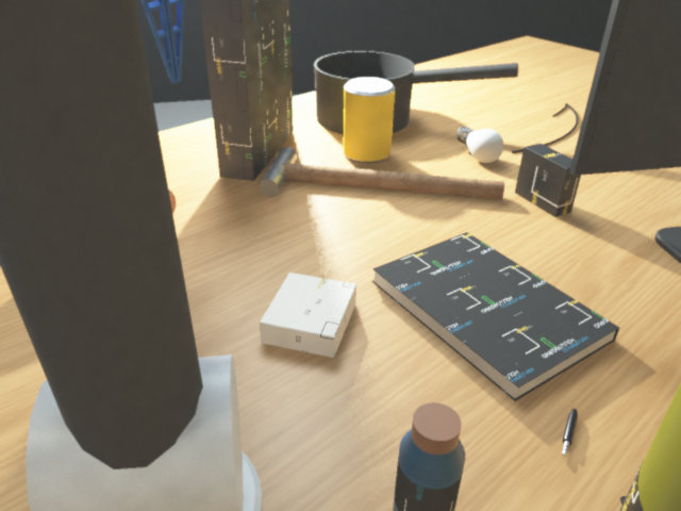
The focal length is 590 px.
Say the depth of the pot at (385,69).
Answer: Approx. 107.2 cm
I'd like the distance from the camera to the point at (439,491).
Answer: Approx. 37.1 cm
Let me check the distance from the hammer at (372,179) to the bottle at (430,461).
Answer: Approx. 50.4 cm
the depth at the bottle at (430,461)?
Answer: Approx. 36.3 cm
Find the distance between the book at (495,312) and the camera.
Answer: Approx. 57.7 cm
